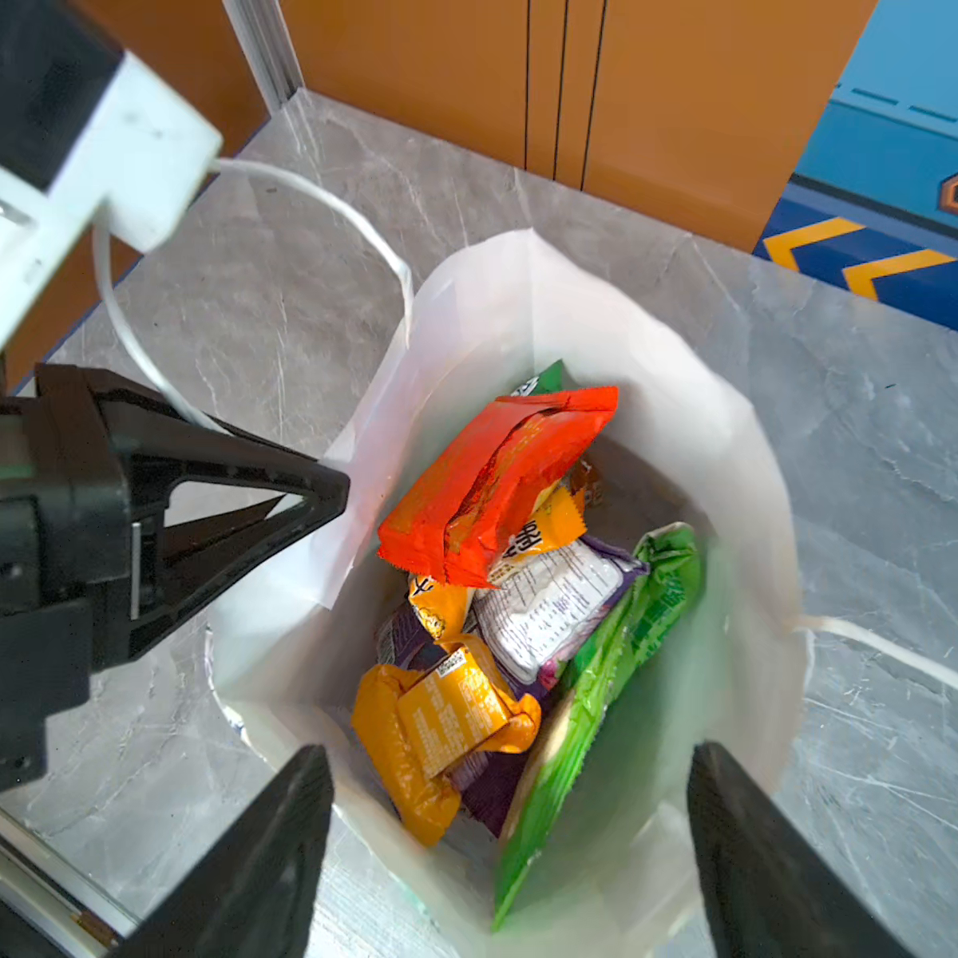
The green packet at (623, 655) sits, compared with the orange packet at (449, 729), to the right in the photo.
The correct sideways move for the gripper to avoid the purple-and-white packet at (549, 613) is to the left.
